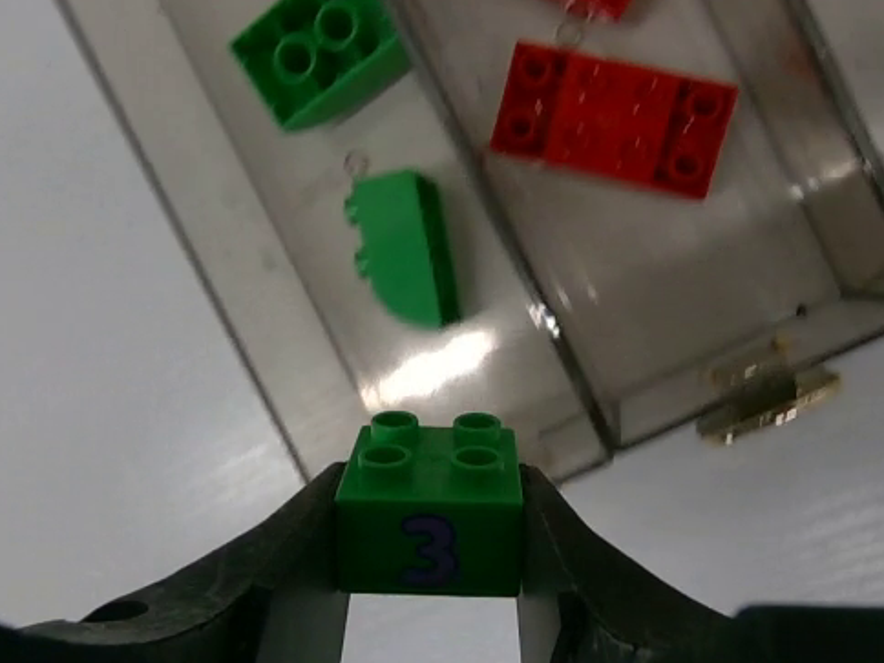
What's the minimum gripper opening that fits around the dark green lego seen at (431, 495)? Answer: 3.1 cm.
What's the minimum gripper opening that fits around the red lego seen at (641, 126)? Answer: 3.2 cm.
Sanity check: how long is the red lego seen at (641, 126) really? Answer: 6.3 cm.
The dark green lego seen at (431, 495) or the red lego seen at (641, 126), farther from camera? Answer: The red lego.
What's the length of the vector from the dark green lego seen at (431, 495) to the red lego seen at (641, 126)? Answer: 13.5 cm.
